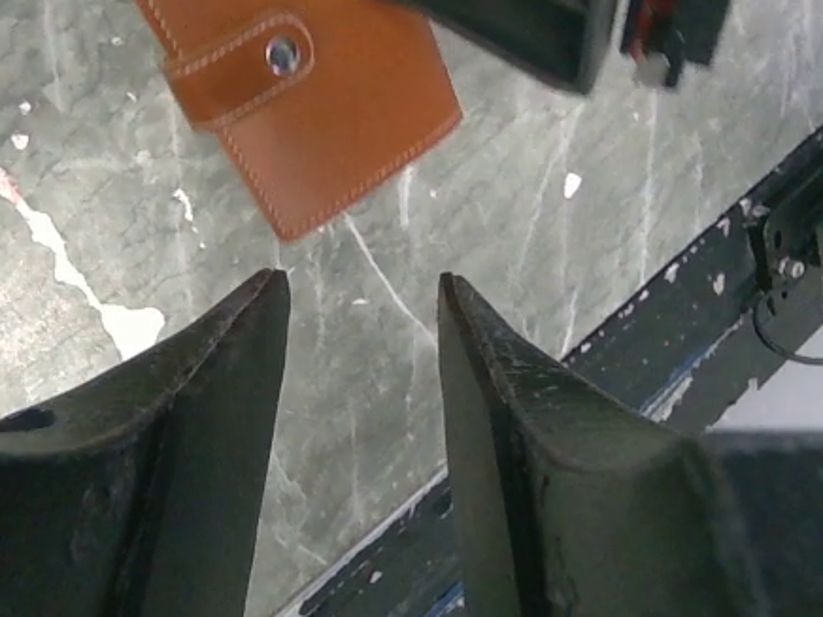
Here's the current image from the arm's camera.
<question>Is the arm lined up on the card holder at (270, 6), give or take 2 centimetres? (Y/N)</question>
<answer>N</answer>
<question>How far does the hand have to reach forward to get level with the card holder (cm)?</question>
<answer>8.8 centimetres</answer>
